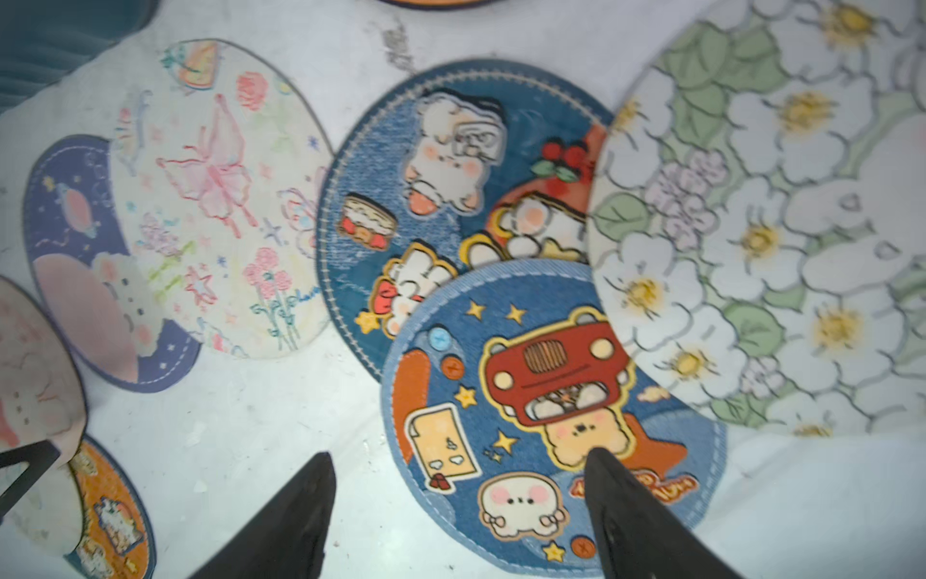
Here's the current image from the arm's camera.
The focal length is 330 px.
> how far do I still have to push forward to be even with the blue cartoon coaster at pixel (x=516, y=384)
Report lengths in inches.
3.0 inches
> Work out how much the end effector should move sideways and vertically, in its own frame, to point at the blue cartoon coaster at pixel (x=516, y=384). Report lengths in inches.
1.2 inches right; 1.6 inches down
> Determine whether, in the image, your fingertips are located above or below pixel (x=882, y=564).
above
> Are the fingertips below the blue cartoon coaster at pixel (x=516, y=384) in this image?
yes
